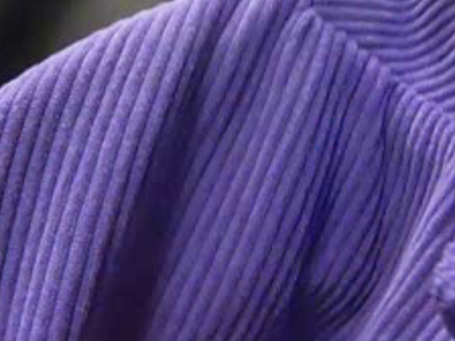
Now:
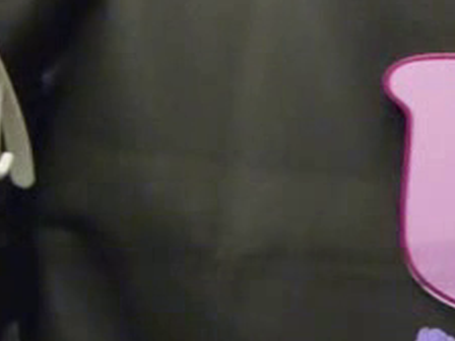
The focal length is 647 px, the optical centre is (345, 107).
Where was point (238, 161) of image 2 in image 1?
hidden
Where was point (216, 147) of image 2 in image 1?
hidden
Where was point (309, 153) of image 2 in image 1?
hidden
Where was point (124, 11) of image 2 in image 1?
hidden
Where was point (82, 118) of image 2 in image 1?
hidden
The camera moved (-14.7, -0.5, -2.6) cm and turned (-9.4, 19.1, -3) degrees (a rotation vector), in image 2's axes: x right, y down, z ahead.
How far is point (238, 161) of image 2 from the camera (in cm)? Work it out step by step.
Match in image 1: hidden, so can't triangulate
Depth ≈ 57.5 cm
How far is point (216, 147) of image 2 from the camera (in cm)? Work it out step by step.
Match in image 1: hidden, so can't triangulate
Depth ≈ 57.4 cm
